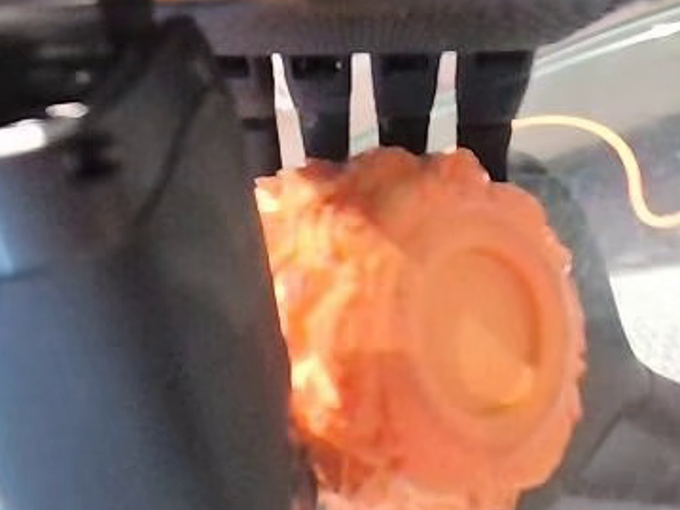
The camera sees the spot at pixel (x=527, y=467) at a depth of 4.1 in.
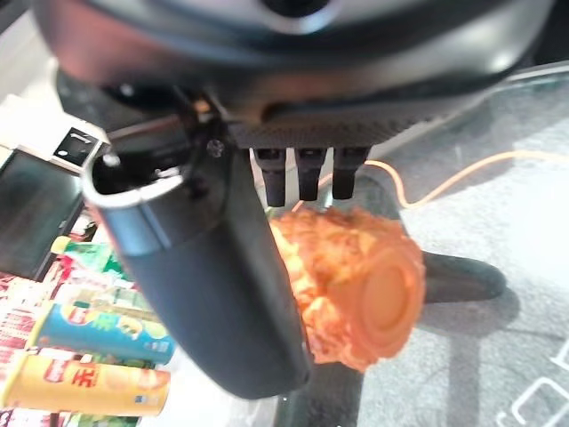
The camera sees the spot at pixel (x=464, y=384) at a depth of 5.8 in.
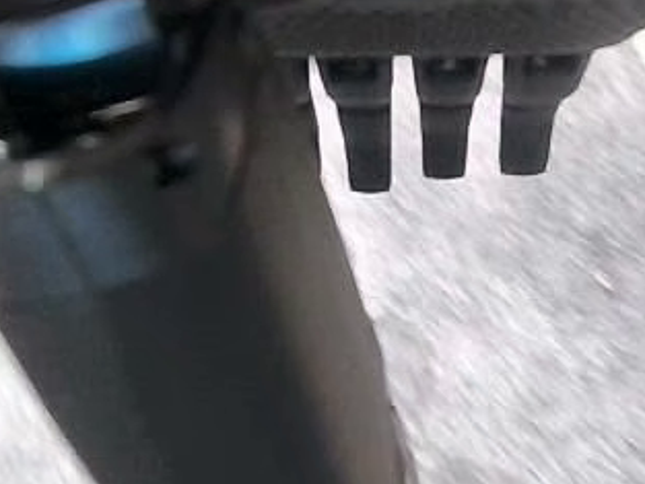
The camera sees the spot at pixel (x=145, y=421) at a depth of 2.7 in.
